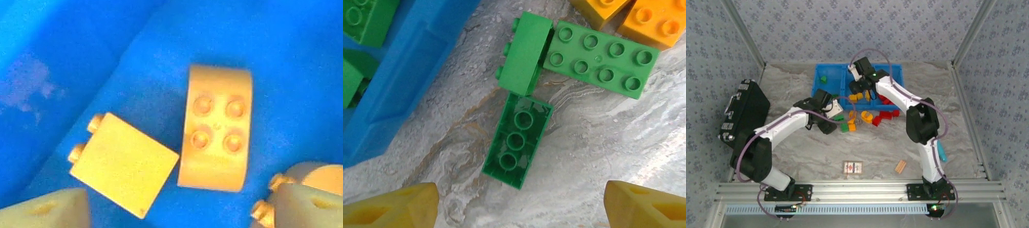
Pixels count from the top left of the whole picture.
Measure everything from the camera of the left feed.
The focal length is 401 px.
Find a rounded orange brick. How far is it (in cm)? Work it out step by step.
Pixel: (216, 129)
Edge pixels: (210, 189), (224, 68)
Size in the image = sqrt((224 - 210)**2 + (189 - 68)**2) = 122 px
True size ~ 6.0 cm
Distance from the camera = focal length * true size / size in the image = 401 * 6.0 / 122 = 19.7 cm
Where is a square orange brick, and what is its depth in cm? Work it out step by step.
Pixel: (124, 165)
Edge pixels: (88, 142), (161, 187)
Size in the image = sqrt((161 - 88)**2 + (187 - 142)**2) = 86 px
True size ~ 3.8 cm
Distance from the camera = focal length * true size / size in the image = 401 * 3.8 / 86 = 17.7 cm
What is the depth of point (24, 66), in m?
0.121
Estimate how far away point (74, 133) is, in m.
0.210
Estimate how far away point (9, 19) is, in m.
0.110
